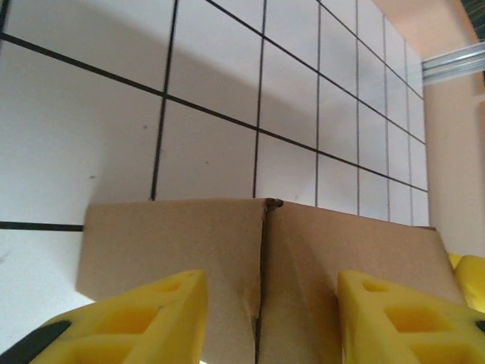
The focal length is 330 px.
[INFO] the paper box at (183, 248) distance (gripper tips): 5 cm
